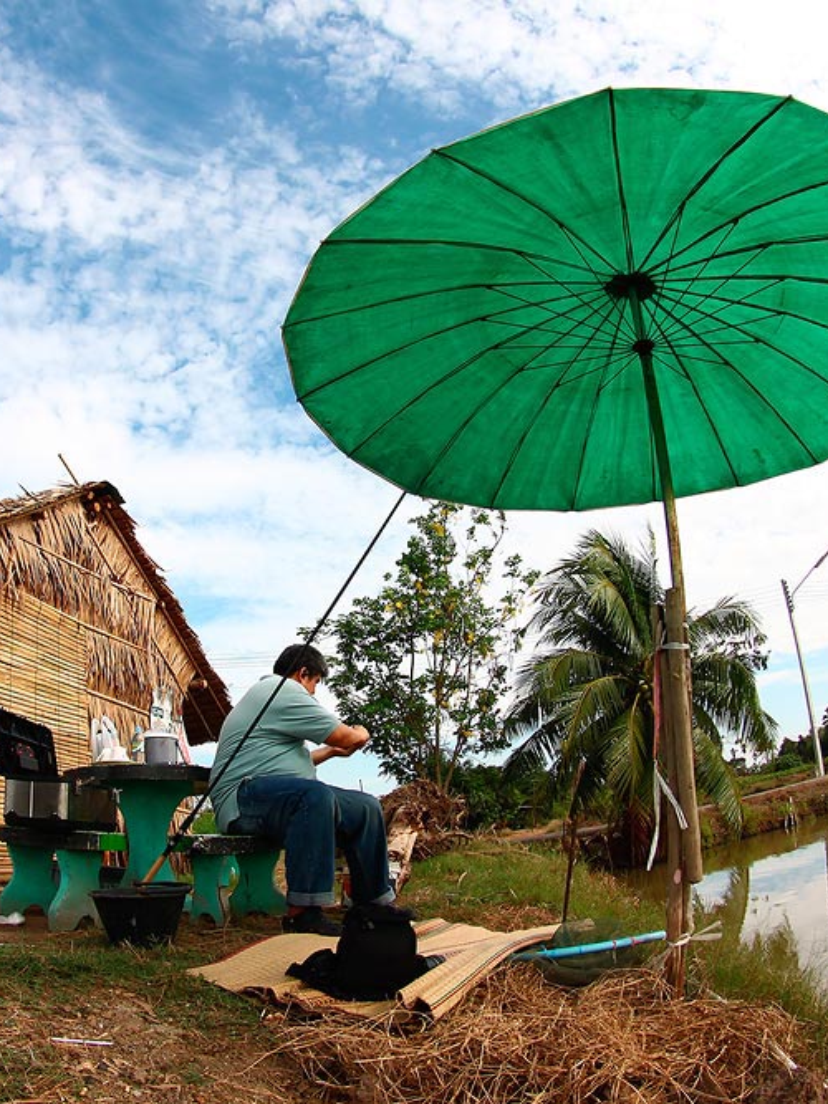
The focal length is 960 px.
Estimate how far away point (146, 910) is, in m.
3.71
